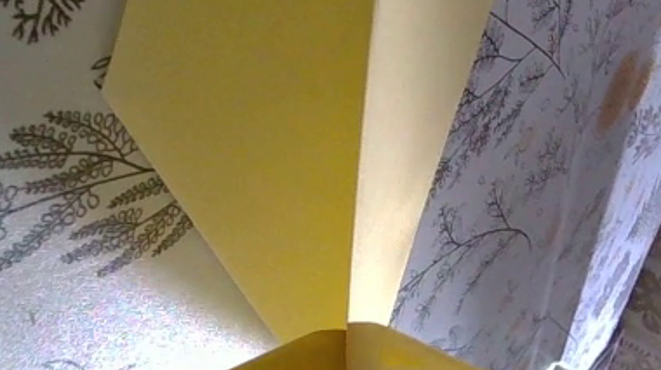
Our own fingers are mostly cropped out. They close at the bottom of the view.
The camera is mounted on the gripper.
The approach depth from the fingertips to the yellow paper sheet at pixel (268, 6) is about 0.3 inches.
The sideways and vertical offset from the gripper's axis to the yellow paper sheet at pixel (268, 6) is 0.4 inches to the left and 1.9 inches up.
